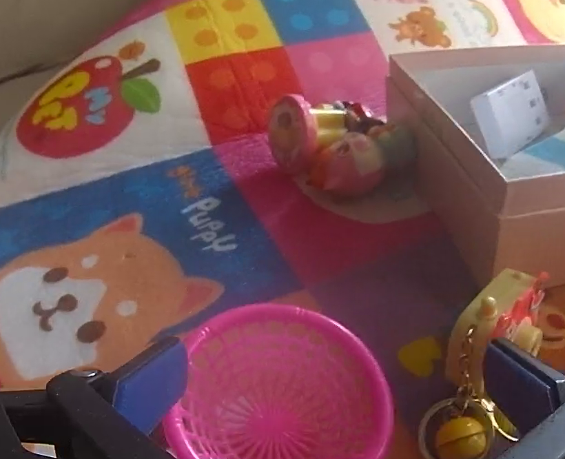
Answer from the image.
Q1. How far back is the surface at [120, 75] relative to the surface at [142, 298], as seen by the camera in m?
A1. 0.17

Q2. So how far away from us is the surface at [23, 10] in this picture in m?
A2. 1.00

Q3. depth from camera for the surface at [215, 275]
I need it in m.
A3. 0.29

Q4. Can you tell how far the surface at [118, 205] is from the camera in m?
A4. 0.37

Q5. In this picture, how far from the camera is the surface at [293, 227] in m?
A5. 0.32

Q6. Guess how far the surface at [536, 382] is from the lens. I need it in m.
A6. 0.10

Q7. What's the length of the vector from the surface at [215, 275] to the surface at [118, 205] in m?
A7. 0.12

